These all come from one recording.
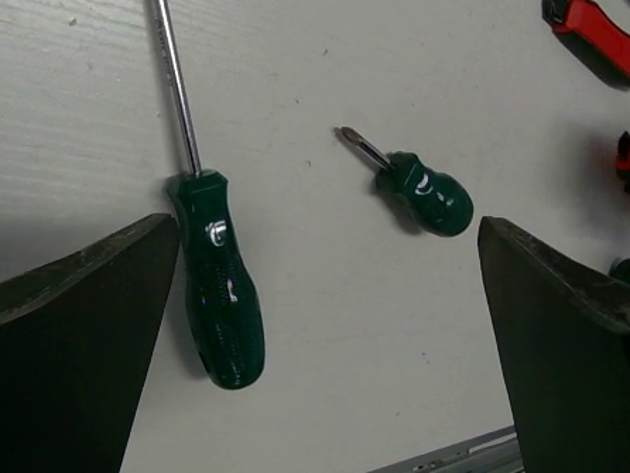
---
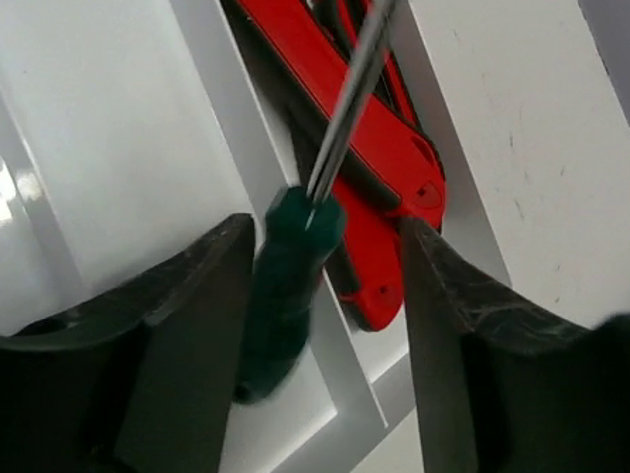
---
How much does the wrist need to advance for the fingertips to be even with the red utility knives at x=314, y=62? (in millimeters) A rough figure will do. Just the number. 96
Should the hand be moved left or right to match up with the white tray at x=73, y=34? left
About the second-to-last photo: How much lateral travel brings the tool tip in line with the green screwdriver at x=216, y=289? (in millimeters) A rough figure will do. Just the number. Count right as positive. -48
